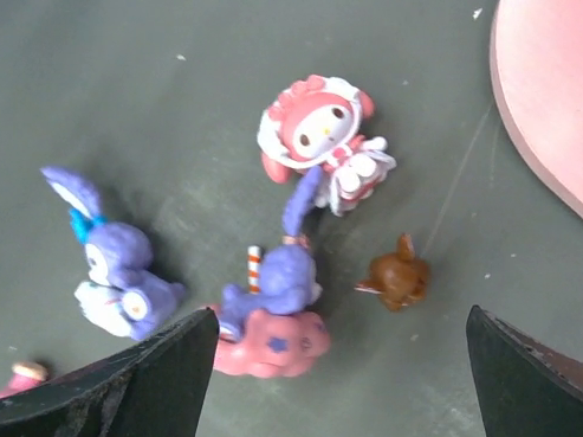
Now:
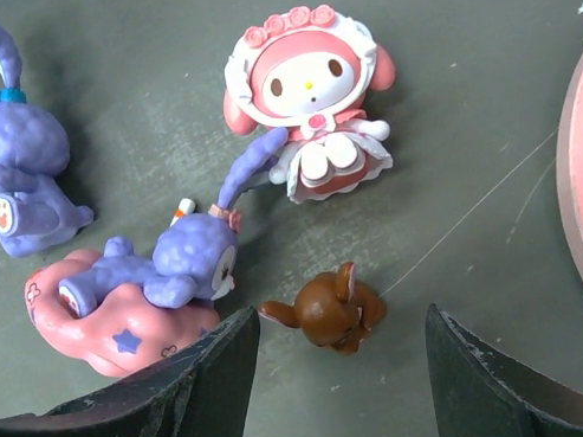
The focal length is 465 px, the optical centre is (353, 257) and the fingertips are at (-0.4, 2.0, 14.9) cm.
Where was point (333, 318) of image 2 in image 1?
[406, 275]
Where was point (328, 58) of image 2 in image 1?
[330, 108]
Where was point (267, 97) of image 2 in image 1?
[300, 149]
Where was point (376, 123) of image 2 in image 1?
[375, 140]
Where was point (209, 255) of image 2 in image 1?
[303, 268]
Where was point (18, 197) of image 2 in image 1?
[137, 289]
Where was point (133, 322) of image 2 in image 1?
[274, 331]
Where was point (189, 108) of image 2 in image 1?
[227, 182]
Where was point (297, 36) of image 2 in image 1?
[303, 101]
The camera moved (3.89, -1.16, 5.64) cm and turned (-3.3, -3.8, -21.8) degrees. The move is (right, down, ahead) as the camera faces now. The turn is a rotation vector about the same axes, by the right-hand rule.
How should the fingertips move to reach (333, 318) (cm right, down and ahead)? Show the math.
In image 1: (406, 275)
Lens distortion: small
Corrected for the turn = (406, 275) rotated by (3.3, 3.8, 21.8) degrees = (431, 273)
Disparity in x = 431 - 333 = 98 px
Pixels from centre = 431 - 353 = 78 px
Depth = (focal length * move right - pixels from centre * move ahead) / disparity = (465 * 3.89 - 78 * 5.64) / 98 = (1808.85 - 439.92) / 98 = 1368.93 / 98 = 14.0 cm
Right of the camera = (x - centre x) * depth / focal length = (333 - 353) * 14.0 / 465 = -0.6 cm
Down from the camera = (y - centre y) * depth / focal length = (318 - 257) * 14.0 / 465 = 1.8 cm
From the fingertips = (right, down, depth) - fingertips = (-0.6, 1.8, 14.0) - (-0.4, 2.0, 14.9) = (-0.2, -0.2, -0.9) cm
Would the fingertips close on that exact spot? yes
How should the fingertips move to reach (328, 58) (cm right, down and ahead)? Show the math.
In image 1: (330, 108)
Lens distortion: small
Corrected for the turn = (330, 108) rotated by (3.3, 3.8, 21.8) degrees = (423, 86)
Disparity in x = 423 - 328 = 95 px
Pixels from centre = 423 - 353 = 70 px
Depth = (focal length * move right - pixels from centre * move ahead) / disparity = (465 * 3.89 - 70 * 5.64) / 95 = (1808.85 - 394.8) / 95 = 1414.05 / 95 = 14.9 cm
Right of the camera = (x - centre x) * depth / focal length = (328 - 353) * 14.9 / 465 = -0.8 cm
Down from the camera = (y - centre y) * depth / focal length = (58 - 257) * 14.9 / 465 = -6.4 cm
From the fingertips = (right, down, depth) - fingertips = (-0.8, -6.4, 14.9) - (-0.4, 2.0, 14.9) = (-0.4, -8.4, 0.0) cm
Would the fingertips close on that exact spot? no
